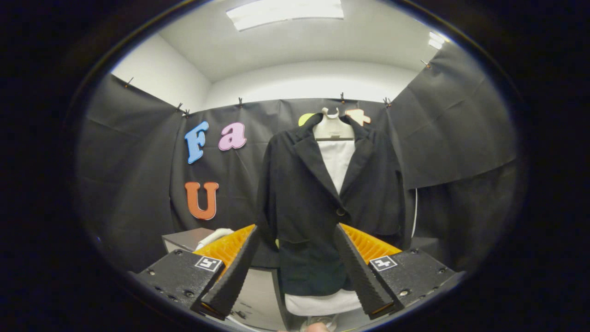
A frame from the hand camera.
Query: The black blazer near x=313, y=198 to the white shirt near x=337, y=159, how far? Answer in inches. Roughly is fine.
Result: 6
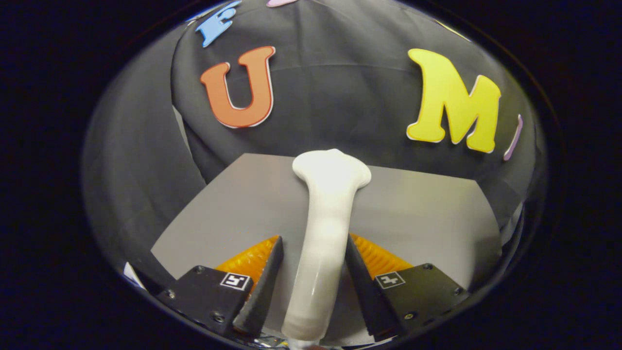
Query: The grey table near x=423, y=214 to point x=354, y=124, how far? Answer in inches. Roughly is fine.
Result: 12
